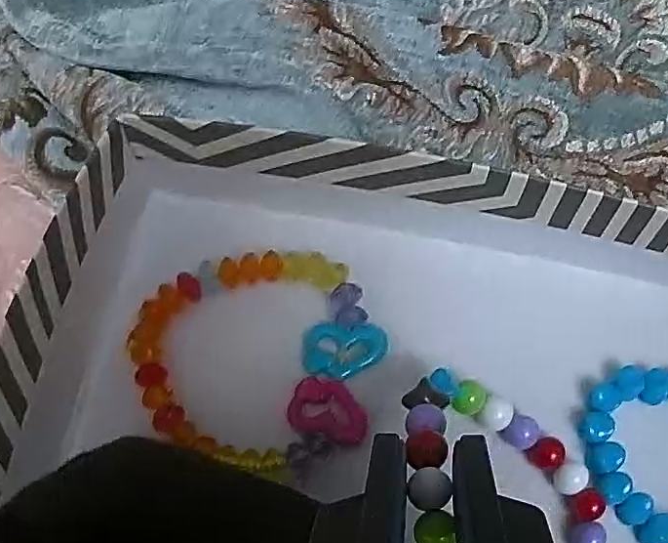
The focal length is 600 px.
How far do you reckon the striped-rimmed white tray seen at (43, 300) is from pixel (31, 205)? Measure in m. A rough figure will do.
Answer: about 0.07m
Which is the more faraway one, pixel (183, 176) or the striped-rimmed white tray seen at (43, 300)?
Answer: pixel (183, 176)
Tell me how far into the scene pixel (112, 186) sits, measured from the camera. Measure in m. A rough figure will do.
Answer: about 0.17m
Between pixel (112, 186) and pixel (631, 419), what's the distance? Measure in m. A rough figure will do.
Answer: about 0.17m
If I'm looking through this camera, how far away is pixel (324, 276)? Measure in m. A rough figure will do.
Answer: about 0.18m
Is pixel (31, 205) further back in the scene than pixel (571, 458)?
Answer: yes
